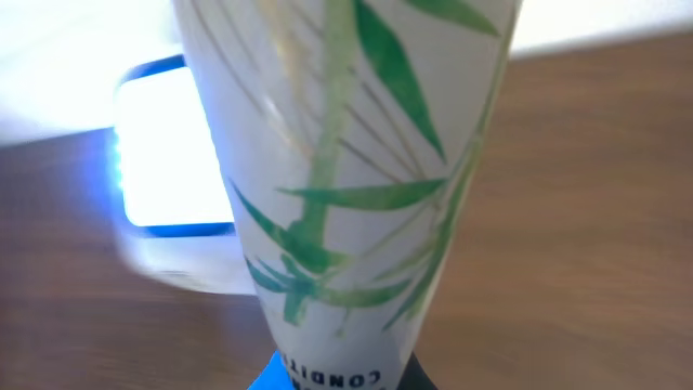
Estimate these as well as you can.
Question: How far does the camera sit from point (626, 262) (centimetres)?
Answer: 15.8

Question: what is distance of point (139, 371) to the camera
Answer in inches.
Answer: 8.8

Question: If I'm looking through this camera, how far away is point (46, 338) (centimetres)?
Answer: 26.1

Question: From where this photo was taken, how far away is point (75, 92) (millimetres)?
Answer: 291

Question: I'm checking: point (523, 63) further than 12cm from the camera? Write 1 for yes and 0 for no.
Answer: 1

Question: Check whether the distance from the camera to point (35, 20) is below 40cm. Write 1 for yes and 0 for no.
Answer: 1

